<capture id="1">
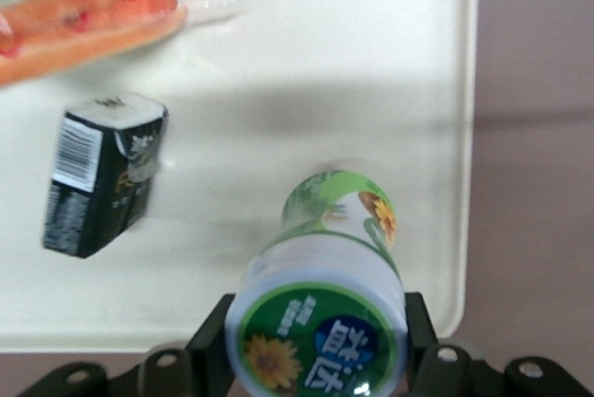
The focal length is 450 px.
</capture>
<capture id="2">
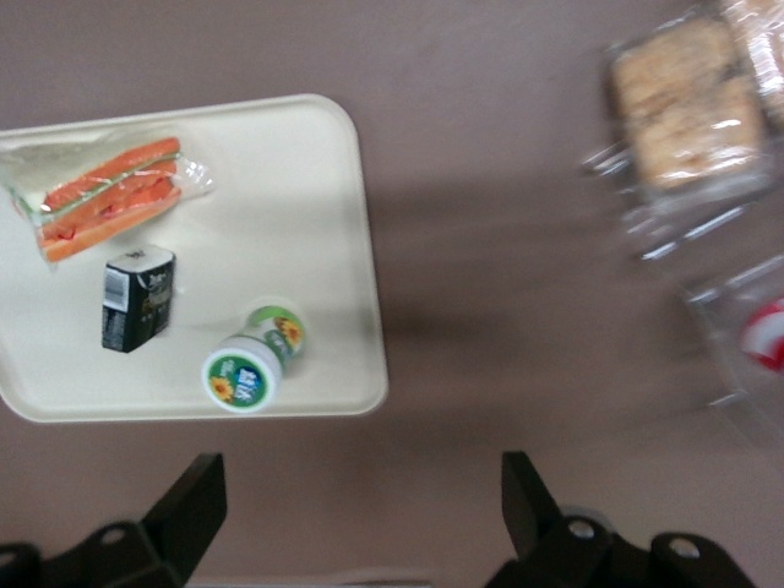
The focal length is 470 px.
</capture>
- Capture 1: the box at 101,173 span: 8 cm
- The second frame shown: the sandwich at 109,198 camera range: 32 cm
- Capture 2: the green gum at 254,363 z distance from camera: 33 cm
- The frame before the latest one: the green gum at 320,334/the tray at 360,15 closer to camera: The green gum
